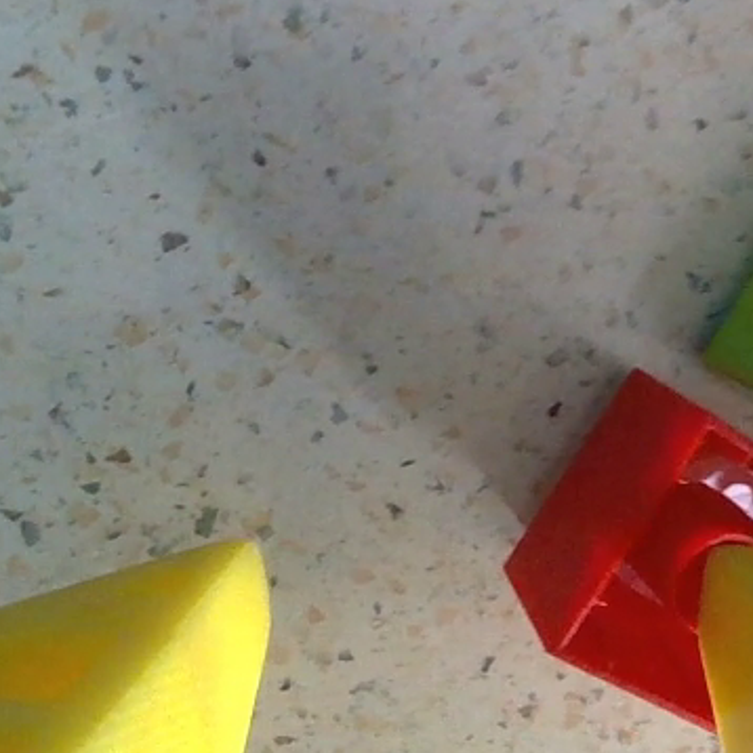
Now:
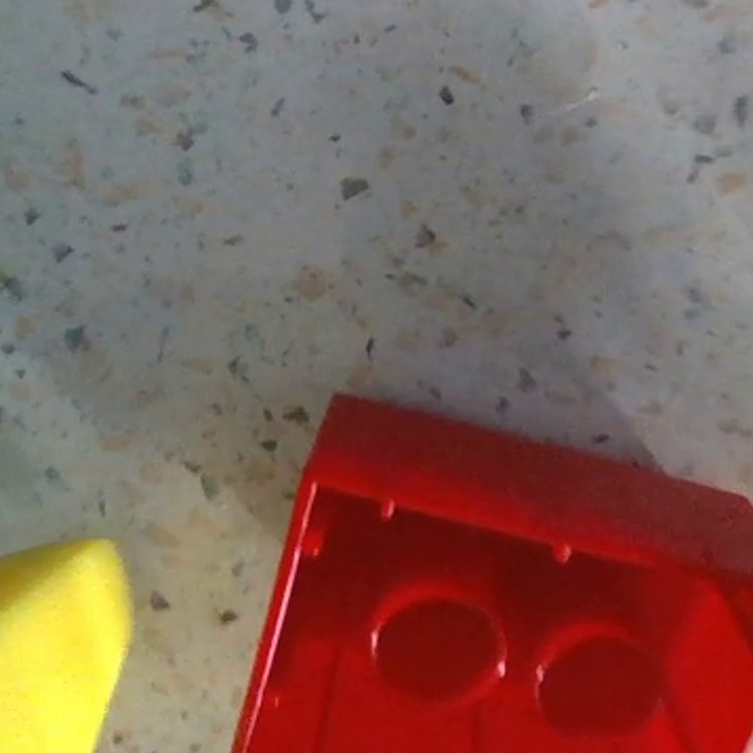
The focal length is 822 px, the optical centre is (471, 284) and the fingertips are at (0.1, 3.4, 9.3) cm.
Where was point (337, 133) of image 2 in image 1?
[157, 192]
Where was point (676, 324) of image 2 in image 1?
[469, 358]
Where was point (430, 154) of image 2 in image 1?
[244, 211]
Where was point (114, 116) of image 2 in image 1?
out of view
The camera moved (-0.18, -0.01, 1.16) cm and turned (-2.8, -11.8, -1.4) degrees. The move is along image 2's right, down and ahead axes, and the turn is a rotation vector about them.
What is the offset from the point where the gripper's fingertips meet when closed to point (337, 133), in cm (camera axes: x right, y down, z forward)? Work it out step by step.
Match in image 1: (157, 192)
Lens distortion: small, but the shift is too small to rely on once the turn is undone
Depth by eye ≈ 8.6 cm
Right of the camera = (x − centre x) × depth / focal length = (337 − 471) × 8.6 / 822 = -1.4 cm
Down from the camera = (y − centre y) × depth / focal length = (133 − 284) × 8.6 / 822 = -1.6 cm
From the fingertips = (right, down, depth) − fingertips = (-1.4, -1.6, 8.6) − (0.1, 3.4, 9.3) = (-1.5, -5.0, -0.7) cm
Between the fingers? no
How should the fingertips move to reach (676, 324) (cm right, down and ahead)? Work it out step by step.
Match in image 1: (469, 358)
Lens distortion: small
Corrected for the turn = (469, 358) rotated by (2.8, 11.8, 1.4) degrees = (639, 321)
Disparity in x = 639 − 676 = -37 px
Pixels from centre = 639 − 471 = 168 px
Depth = (focal length × move right − pixels from centre × move ahead) / disparity = (822 × (-0.18) − 168 × 1.16) / (-37) = (-147.96 − 194.88) / (-37) = -342.84 / (-37) = 9.3 cm
Right of the camera = (x − centre x) × depth / focal length = (676 − 471) × 9.3 / 822 = 2.3 cm
Down from the camera = (y − centre y) × depth / focal length = (324 − 284) × 9.3 / 822 = 0.5 cm
From the fingertips = (right, down, depth) − fingertips = (2.3, 0.5, 9.3) − (0.1, 3.4, 9.3) = (2.2, -2.9, 0.0) cm
Between the fingers? no
